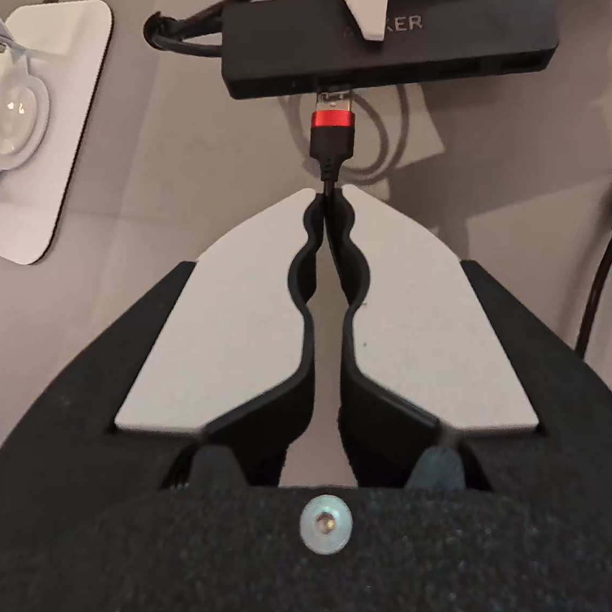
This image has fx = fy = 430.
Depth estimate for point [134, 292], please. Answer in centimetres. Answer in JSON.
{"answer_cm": 30.5}
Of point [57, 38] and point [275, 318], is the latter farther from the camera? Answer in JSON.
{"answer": false}
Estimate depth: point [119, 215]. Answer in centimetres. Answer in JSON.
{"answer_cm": 31.4}
